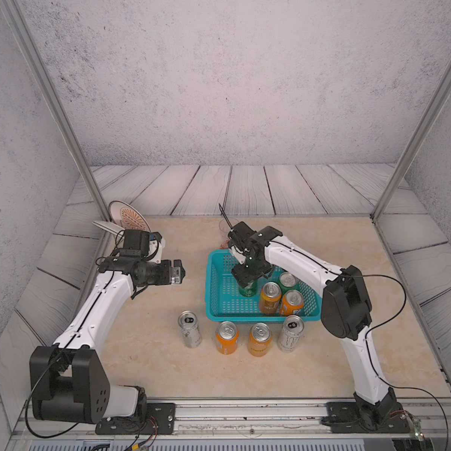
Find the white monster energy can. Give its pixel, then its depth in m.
(291, 332), 0.762 m
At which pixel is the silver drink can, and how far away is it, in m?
(188, 320), 0.778 m
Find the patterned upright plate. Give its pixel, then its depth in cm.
(121, 214), 105.9 cm
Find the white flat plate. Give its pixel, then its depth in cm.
(108, 227), 92.0 cm
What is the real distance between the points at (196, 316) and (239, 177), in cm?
57.1
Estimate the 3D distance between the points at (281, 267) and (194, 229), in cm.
59.9
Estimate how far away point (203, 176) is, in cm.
110.9
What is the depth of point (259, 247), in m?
0.693
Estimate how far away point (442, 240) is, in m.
0.893
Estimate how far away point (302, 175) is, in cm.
111.0
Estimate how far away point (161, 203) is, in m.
1.225
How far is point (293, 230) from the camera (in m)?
1.189
